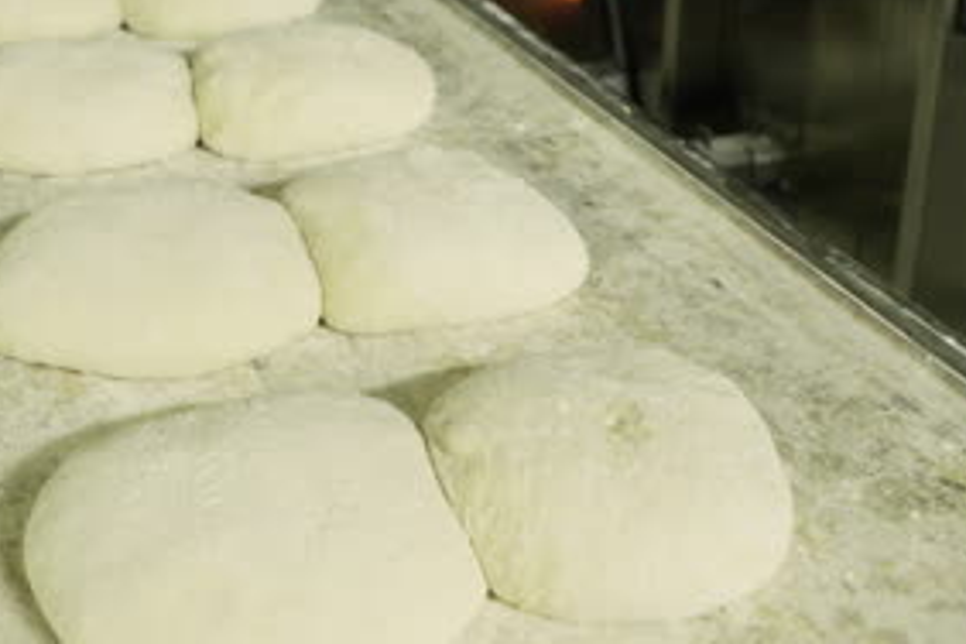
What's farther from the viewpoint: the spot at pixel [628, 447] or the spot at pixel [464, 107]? The spot at pixel [464, 107]
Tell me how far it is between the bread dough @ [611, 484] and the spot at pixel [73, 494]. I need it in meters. 0.32m
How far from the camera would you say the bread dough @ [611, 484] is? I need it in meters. 1.29m
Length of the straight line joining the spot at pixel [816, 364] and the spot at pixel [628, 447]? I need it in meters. 0.17m
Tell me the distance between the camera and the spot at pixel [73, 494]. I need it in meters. 1.28m
